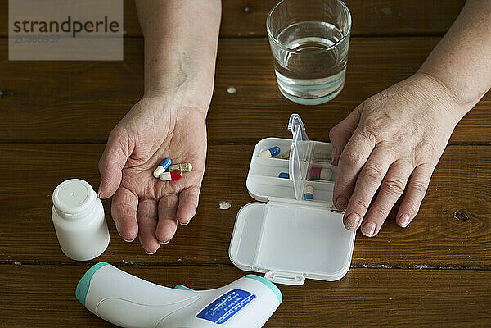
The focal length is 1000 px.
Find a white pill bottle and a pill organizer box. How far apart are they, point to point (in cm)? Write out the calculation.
White pill bottle: at (79, 220), depth ≈ 95.9 cm
Pill organizer box: at (290, 217), depth ≈ 101.7 cm
Gap in the image plane ≈ 20.4 cm
Depth gap = 101.7 - 95.9 = 5.8 cm
Straight-line distance = sqrt(gap in the image plane^2 + depth gap^2) = sqrt(20.4^2 + 5.8^2) = 21.2 cm
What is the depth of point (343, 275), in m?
0.972
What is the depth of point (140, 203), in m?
1.017
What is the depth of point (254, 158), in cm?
106.2
